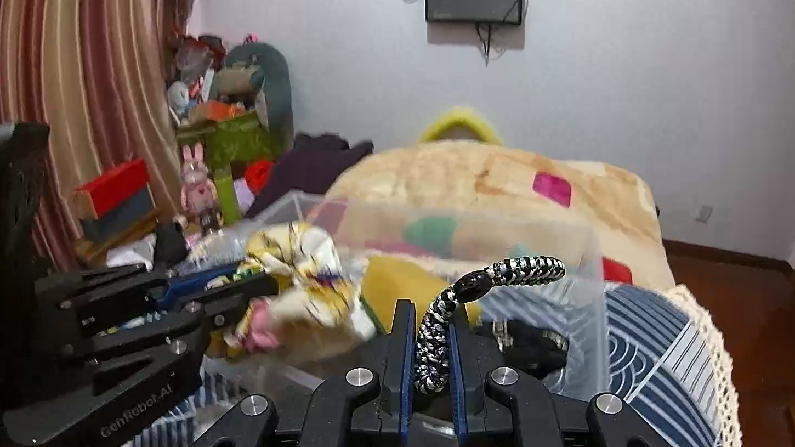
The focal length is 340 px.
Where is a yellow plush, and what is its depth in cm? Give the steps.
Location: (390, 280)
Edge pixels: (379, 325), (413, 263)
Size in the image = sqrt((413 - 379)**2 + (325 - 263)**2) = 71 px
Actual size ~ 3.8 cm
Distance = focal length * actual size / size in the image = 340 * 3.8 / 71 = 18.2 cm
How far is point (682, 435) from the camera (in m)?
0.12
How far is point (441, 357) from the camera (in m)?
0.10
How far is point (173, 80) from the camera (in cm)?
140.7
